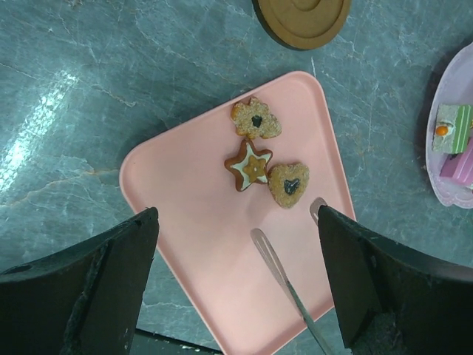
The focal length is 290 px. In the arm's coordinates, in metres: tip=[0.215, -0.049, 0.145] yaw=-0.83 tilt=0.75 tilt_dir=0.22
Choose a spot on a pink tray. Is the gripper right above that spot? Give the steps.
Pink tray: at (174, 173)
Where the gripper would land: (177, 169)
Gap right in the image ≈ -0.002 m
Gap up in the image ≈ -0.004 m
Image right, in the arm's axes = (cos(yaw), sin(yaw)) = (cos(-0.83), sin(-0.83)) = (0.675, -0.738)
Image up, in the arm's axes = (-sin(yaw), cos(yaw)) = (0.738, 0.675)
Move = gap right × image right + gap up × image up = -0.002 × (0.675, -0.738) + (-0.004) × (0.738, 0.675) = (-0.004, -0.001) m
Goal = tip + move = (0.215, -0.049) + (-0.004, -0.001) = (0.211, -0.050) m
Distance to move = √((-0.004)² + (-0.001)²) = 0.004 m
Lined up (within 0.02 m)? 0.004 < 0.02, so yes
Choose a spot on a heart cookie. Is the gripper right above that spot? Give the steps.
Heart cookie: at (288, 179)
Where the gripper would land: (177, 169)
Gap right in the image ≈ 0.116 m
Gap up in the image ≈ -0.020 m
Image right, in the arm's axes = (cos(yaw), sin(yaw)) = (cos(-0.83), sin(-0.83)) = (0.675, -0.738)
Image up, in the arm's axes = (-sin(yaw), cos(yaw)) = (0.738, 0.675)
Move = gap right × image right + gap up × image up = 0.116 × (0.675, -0.738) + (-0.020) × (0.738, 0.675) = (0.064, -0.099) m
Goal = tip + move = (0.215, -0.049) + (0.064, -0.099) = (0.279, -0.148) m
Distance to move = √(0.064² + (-0.099)²) = 0.118 m
Lined up (within 0.02 m)? 0.118 ≥ 0.02, so no
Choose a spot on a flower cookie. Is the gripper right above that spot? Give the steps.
Flower cookie: at (253, 120)
Where the gripper would land: (177, 169)
Gap right in the image ≈ 0.074 m
Gap up in the image ≈ 0.044 m
Image right, in the arm's axes = (cos(yaw), sin(yaw)) = (cos(-0.83), sin(-0.83)) = (0.675, -0.738)
Image up, in the arm's axes = (-sin(yaw), cos(yaw)) = (0.738, 0.675)
Move = gap right × image right + gap up × image up = 0.074 × (0.675, -0.738) + 0.044 × (0.738, 0.675) = (0.082, -0.025) m
Goal = tip + move = (0.215, -0.049) + (0.082, -0.025) = (0.297, -0.074) m
Distance to move = √(0.082² + (-0.025)²) = 0.086 m
Lined up (within 0.02 m)? 0.086 ≥ 0.02, so no
